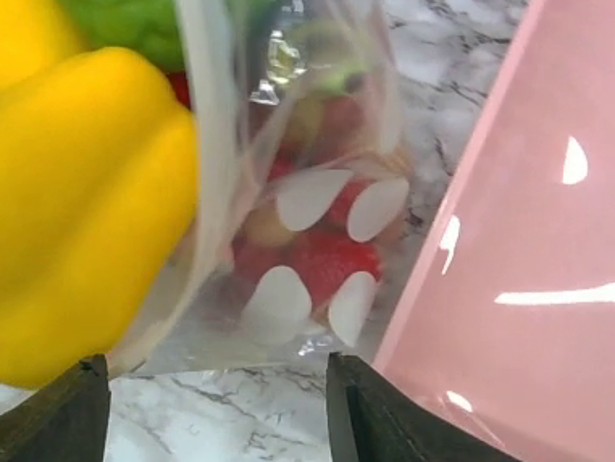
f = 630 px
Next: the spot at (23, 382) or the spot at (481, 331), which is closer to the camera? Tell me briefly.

the spot at (23, 382)

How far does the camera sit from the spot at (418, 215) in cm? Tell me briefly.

Looks like 32.0 cm.

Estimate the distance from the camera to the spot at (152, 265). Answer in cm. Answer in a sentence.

The spot at (152, 265) sits about 15.0 cm away.

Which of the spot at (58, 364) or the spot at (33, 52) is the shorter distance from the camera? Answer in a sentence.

The closer one is the spot at (58, 364).

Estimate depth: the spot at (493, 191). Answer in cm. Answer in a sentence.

The spot at (493, 191) sits about 31.7 cm away.

